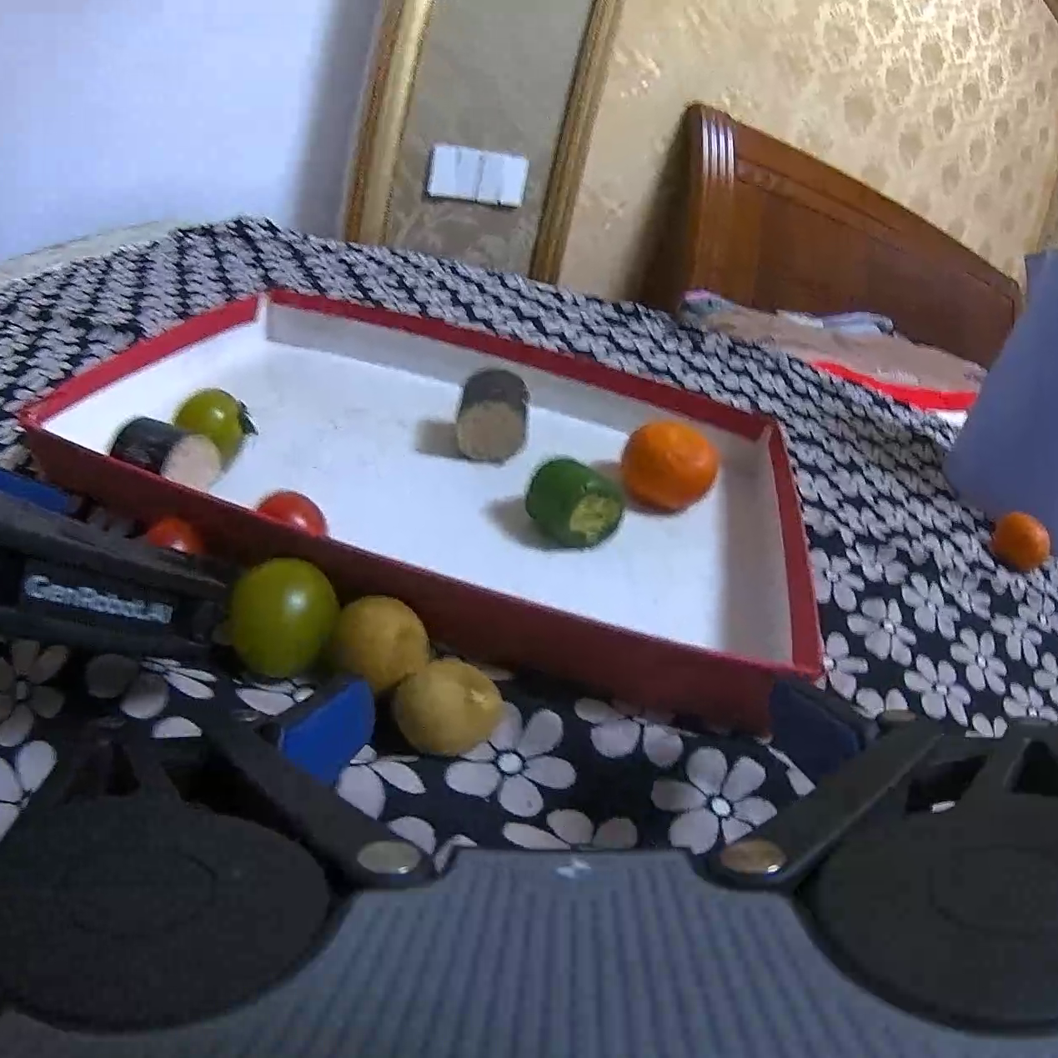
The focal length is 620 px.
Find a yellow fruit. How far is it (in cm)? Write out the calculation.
Location: (446, 705)
Endpoints: (420, 668), (474, 748)
Apparent size = √((474 - 420)² + (748 - 668)²) = 97 px
Real size ≈ 2.5 cm
Distance from the camera = focal length × real size / apparent size = 620 × 2.5 / 97 = 16.0 cm
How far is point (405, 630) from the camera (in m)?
0.165
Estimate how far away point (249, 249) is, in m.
0.572
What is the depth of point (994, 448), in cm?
40.4
